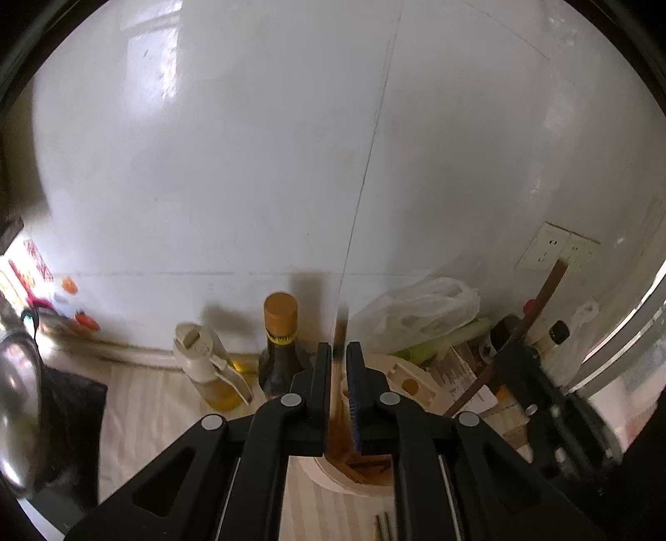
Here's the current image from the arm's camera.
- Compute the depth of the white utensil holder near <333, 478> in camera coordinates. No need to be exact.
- 151 millimeters
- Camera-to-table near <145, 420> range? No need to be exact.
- 274 millimeters
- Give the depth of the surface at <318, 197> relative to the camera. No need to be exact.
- 197 millimeters
